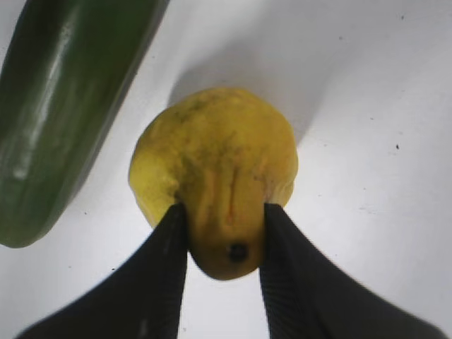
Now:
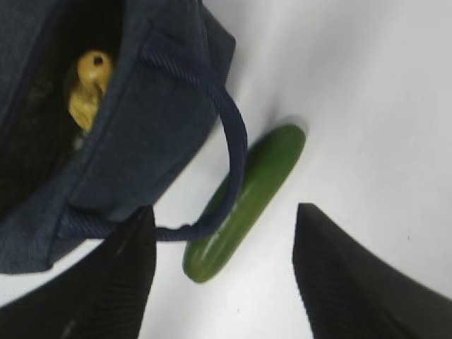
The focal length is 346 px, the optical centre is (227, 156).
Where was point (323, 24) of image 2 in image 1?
out of view
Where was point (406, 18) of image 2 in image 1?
out of view
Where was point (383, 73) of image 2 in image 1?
out of view
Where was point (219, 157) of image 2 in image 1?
out of view
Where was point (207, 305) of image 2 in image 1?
[66, 244]
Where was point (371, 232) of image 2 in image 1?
[336, 119]
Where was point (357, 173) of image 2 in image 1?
out of view
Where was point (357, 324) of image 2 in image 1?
on the gripper
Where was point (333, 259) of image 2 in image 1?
on the gripper
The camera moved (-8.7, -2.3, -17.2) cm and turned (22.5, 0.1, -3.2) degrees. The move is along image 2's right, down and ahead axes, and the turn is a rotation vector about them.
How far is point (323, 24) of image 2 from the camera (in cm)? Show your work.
In image 1: out of view, so can't triangulate
Depth by eye: about 34.8 cm
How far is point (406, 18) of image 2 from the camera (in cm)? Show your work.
In image 1: out of view, so can't triangulate
Depth by eye: about 33.5 cm
